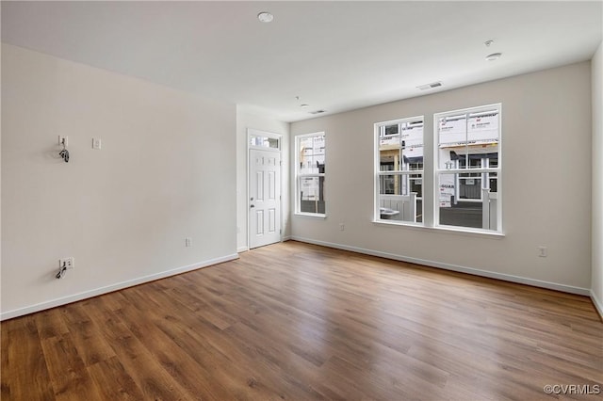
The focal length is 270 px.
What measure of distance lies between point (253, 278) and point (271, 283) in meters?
0.35

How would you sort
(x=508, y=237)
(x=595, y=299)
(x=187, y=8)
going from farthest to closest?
(x=508, y=237)
(x=595, y=299)
(x=187, y=8)

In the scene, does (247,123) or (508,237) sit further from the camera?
(247,123)

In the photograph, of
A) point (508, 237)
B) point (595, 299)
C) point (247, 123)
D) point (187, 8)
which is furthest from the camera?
point (247, 123)

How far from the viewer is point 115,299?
3102 millimetres

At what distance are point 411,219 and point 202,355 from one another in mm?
3812

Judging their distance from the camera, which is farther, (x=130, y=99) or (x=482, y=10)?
(x=130, y=99)

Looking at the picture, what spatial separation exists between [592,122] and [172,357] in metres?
4.78

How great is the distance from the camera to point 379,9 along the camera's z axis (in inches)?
83.0

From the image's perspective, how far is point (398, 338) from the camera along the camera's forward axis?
2.26m

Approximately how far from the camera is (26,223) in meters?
2.73

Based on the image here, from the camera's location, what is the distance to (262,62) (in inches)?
119

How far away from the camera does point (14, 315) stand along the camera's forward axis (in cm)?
267

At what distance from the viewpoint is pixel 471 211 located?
420 centimetres

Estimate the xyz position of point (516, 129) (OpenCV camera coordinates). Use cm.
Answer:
(276, -91, 345)

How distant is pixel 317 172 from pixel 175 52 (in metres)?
3.61

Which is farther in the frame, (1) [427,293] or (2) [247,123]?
(2) [247,123]

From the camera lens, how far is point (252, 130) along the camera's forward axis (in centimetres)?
527

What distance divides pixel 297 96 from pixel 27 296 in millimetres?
4062

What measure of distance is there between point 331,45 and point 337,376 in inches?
112

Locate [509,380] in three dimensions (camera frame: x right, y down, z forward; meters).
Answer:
(1.36, 1.18, 1.77)

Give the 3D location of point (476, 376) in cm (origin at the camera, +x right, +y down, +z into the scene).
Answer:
(117, 118, 180)

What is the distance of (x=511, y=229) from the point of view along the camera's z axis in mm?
3533
